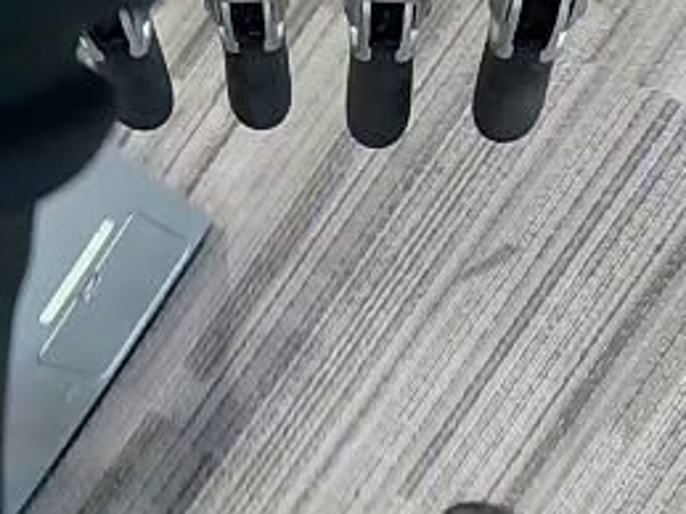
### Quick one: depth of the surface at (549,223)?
about 68.2 cm

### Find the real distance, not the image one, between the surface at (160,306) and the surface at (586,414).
about 34.0 cm

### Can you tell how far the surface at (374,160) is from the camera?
about 75.2 cm

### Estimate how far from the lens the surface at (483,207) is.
about 70.4 cm

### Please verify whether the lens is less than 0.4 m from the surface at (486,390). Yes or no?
no

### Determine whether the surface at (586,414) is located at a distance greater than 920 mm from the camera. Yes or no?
no

